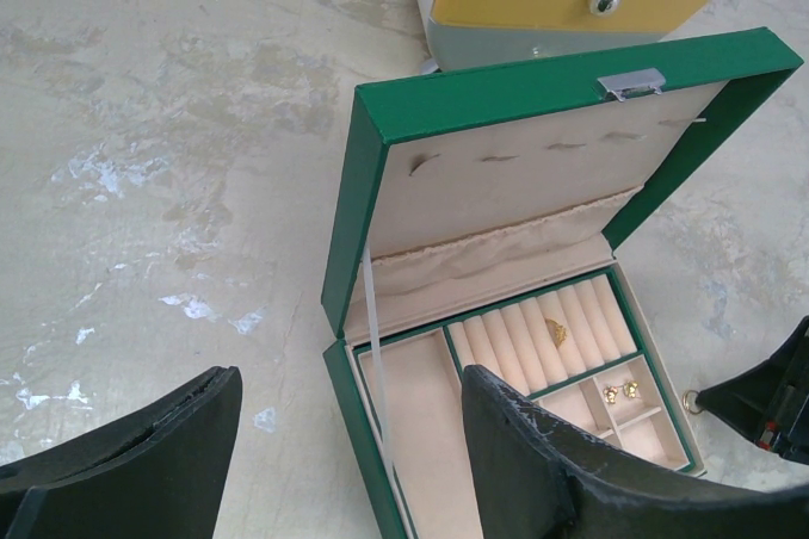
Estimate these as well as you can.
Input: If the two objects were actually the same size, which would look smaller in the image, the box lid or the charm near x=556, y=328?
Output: the charm
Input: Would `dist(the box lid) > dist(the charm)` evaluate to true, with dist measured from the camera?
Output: no
